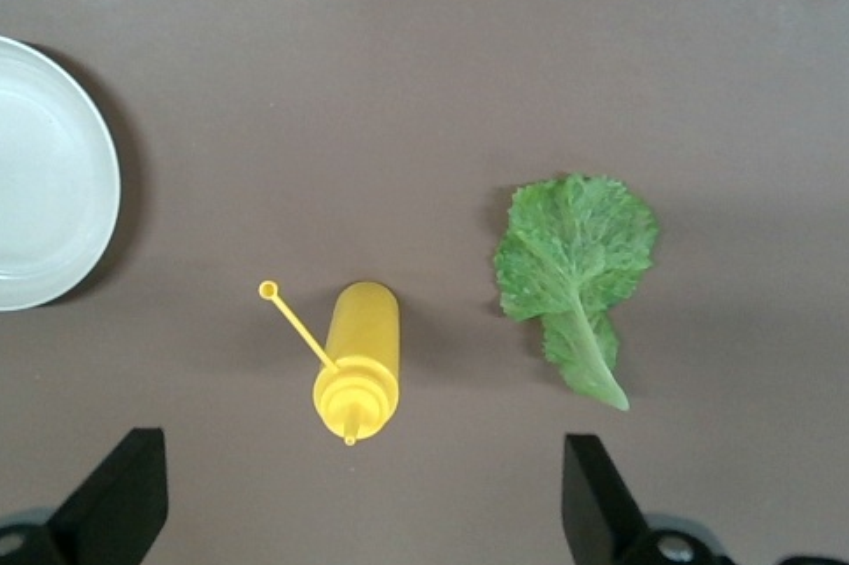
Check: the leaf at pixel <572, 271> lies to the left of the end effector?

No.

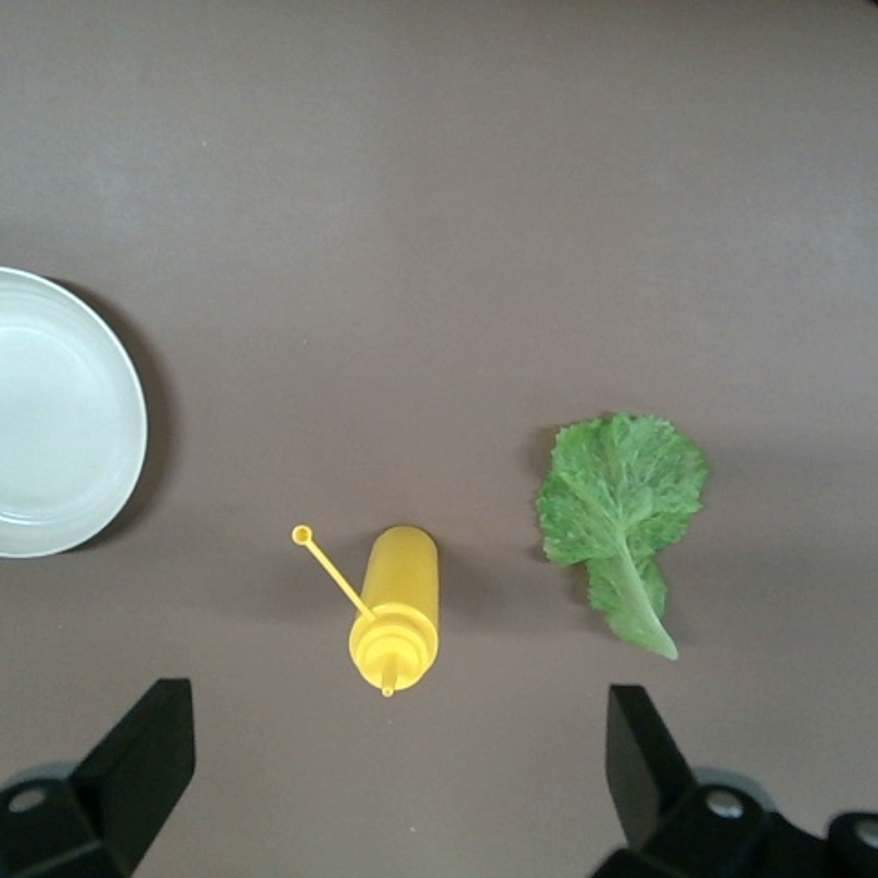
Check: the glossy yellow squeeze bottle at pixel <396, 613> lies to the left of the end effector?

Yes.

